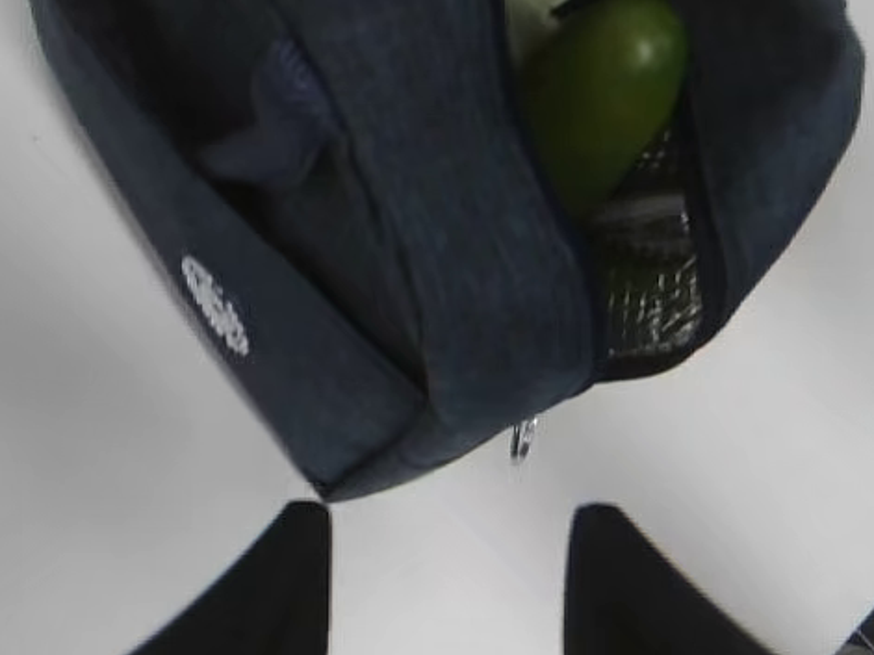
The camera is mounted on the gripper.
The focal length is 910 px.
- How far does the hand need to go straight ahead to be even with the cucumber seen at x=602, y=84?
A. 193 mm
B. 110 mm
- B. 110 mm
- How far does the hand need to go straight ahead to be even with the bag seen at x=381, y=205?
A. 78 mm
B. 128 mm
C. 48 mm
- C. 48 mm
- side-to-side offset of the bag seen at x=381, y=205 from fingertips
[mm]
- Left 12 mm
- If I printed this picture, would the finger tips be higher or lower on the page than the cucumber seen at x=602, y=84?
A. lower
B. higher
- A. lower
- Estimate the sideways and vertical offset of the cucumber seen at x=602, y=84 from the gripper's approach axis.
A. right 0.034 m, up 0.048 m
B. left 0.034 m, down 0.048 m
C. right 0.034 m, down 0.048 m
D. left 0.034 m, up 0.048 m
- A. right 0.034 m, up 0.048 m
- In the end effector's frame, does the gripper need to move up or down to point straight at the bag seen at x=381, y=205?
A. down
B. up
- B. up
